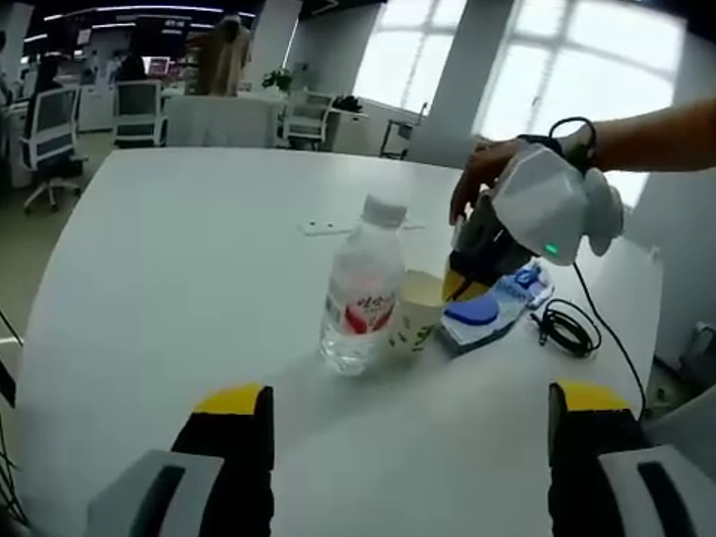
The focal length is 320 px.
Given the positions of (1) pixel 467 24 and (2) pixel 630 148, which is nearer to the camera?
(2) pixel 630 148

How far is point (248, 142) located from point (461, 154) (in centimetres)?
242.9

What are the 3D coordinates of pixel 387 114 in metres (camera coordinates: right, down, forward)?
(0.318, -1.957, 3.647)

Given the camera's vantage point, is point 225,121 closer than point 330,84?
Yes

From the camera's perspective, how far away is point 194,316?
1.035 ft

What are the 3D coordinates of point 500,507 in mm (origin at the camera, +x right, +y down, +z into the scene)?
(108, 207, 188)

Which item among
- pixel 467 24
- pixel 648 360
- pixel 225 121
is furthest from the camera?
pixel 467 24

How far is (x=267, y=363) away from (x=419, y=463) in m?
0.169

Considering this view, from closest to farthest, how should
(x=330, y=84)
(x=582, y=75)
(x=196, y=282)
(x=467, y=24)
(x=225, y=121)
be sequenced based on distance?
(x=196, y=282), (x=225, y=121), (x=582, y=75), (x=467, y=24), (x=330, y=84)

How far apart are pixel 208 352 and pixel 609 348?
0.605 meters

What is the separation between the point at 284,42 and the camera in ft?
15.186

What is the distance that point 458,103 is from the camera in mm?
2791

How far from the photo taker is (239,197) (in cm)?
60.8

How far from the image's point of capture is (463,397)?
0.983ft

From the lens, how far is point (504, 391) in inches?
12.32

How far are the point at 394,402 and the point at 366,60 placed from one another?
4839mm

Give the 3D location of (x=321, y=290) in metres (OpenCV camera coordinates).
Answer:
(-0.049, 0.029, 0.415)

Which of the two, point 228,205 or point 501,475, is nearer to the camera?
point 501,475

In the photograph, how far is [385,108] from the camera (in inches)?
143.28

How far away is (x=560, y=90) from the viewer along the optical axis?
196.1 centimetres

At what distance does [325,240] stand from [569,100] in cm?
264.3

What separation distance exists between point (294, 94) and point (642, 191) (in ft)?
11.102

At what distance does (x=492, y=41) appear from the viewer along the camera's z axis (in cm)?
228.8
